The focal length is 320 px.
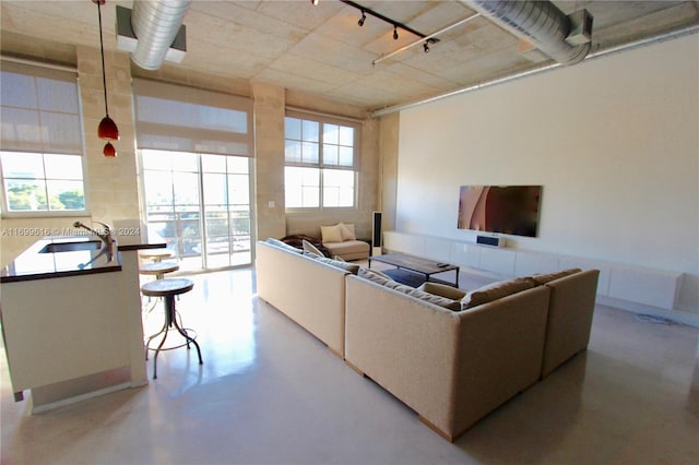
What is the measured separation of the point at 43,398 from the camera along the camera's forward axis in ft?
6.68

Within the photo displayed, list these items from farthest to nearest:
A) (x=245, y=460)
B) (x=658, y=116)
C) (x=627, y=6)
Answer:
(x=658, y=116), (x=627, y=6), (x=245, y=460)

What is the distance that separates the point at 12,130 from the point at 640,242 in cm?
769

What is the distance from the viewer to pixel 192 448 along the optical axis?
5.68 feet

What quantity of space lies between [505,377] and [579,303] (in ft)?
3.67

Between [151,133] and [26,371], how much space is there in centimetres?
372

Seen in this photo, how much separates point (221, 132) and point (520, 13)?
4.44 m

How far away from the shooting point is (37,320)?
6.39 feet

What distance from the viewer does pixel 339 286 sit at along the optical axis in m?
2.55

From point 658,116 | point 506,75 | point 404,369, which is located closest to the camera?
point 404,369

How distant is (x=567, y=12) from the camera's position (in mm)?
3217

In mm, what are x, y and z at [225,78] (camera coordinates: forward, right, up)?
(5258, -2048, 2553)

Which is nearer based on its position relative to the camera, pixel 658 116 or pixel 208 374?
pixel 208 374

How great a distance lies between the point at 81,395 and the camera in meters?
2.13

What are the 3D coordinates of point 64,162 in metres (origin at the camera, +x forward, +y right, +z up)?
(4.24, -3.79, 0.94)

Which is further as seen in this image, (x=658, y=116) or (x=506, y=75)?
(x=506, y=75)

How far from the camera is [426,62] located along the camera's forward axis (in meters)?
4.44

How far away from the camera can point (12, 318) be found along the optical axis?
6.17 ft

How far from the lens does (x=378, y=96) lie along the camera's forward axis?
20.2 ft

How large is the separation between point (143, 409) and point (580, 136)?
545cm

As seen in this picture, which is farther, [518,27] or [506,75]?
[506,75]

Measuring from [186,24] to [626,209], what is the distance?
5557mm

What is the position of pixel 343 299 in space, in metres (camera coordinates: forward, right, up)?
(2.54, -0.05, -0.54)
